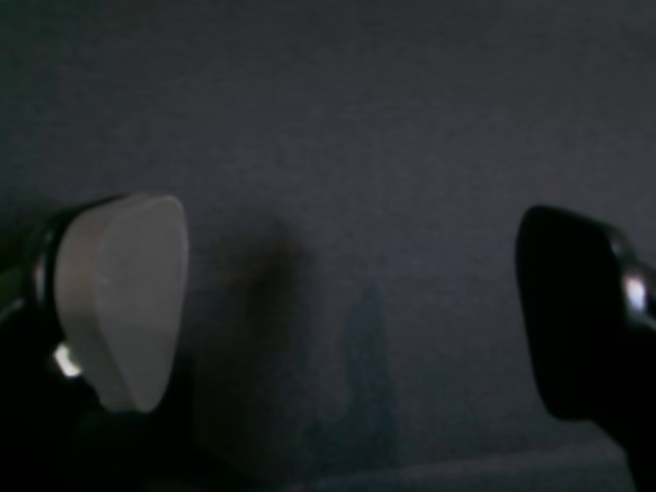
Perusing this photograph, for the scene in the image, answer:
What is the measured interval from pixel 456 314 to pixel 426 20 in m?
0.119

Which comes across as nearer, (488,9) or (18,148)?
(18,148)

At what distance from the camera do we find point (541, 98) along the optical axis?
0.216 metres

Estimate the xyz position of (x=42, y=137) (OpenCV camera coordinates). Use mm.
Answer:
(-89, -34, 159)

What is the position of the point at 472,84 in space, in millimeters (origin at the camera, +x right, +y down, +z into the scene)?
(60, -66, 206)

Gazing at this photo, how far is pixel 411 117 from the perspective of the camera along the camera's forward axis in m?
0.198

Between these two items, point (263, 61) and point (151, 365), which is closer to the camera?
point (151, 365)

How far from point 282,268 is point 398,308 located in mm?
51

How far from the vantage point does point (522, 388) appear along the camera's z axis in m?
0.218

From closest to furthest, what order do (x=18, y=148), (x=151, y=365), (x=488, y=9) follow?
(x=151, y=365), (x=18, y=148), (x=488, y=9)

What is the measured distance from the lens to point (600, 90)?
226 millimetres

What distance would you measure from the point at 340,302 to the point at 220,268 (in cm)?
4.7

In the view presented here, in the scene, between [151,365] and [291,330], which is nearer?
[151,365]

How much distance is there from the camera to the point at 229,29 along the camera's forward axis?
176 millimetres

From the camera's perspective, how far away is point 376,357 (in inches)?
7.70

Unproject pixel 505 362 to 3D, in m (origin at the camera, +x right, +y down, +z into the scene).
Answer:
(0.079, 0.052, 0.214)

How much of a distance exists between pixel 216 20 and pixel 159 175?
0.186ft

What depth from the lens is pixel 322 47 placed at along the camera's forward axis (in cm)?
18.6

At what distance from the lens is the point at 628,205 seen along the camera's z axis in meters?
0.233

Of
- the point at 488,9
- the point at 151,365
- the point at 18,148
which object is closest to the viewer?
the point at 151,365

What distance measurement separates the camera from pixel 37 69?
15.9 centimetres

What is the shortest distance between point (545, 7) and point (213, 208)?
16.6cm

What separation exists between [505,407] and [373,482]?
6.8 cm
